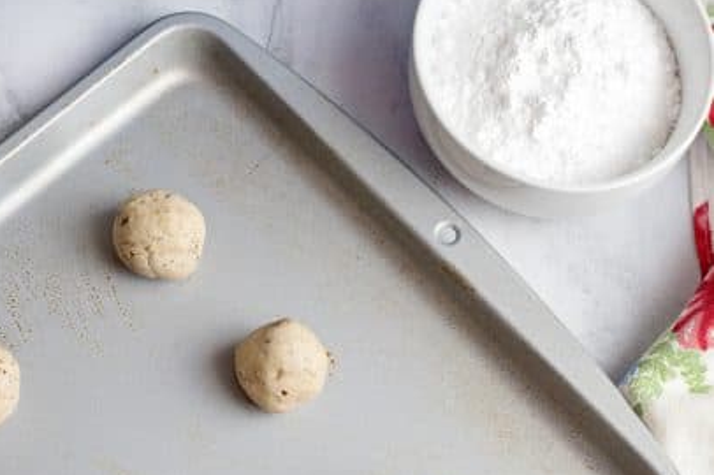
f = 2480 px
i need the depth for the powdered sugar
I need it in inches. Answer: 35.0
